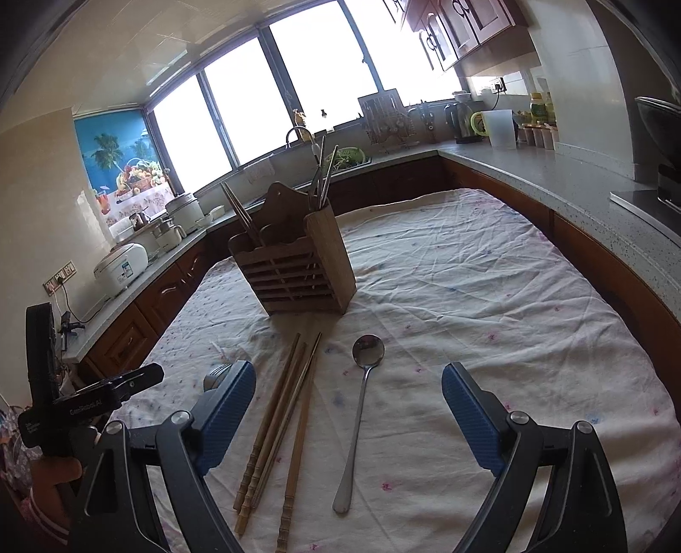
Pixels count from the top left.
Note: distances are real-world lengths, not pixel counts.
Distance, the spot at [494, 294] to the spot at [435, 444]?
Somewhere around 0.190 metres.
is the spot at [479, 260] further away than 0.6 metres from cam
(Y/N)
N
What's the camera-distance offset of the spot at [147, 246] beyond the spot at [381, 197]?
It's 0.192 metres farther away.
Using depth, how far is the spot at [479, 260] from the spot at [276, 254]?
0.280 metres or so.
